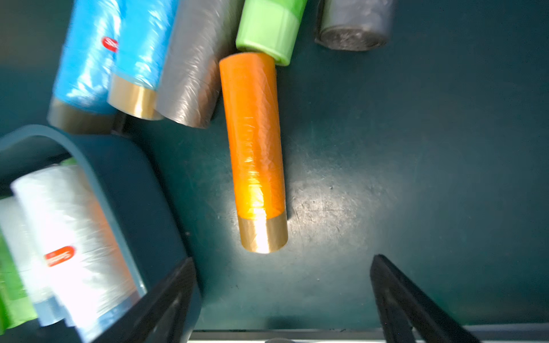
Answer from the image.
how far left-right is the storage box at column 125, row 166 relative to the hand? 13.9 cm to the left
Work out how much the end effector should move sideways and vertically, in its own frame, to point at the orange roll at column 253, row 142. 2.2 cm to the left; 3.4 cm up
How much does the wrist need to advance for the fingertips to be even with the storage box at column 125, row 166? ~9.1 cm
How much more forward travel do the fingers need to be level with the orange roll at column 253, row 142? ~8.0 cm
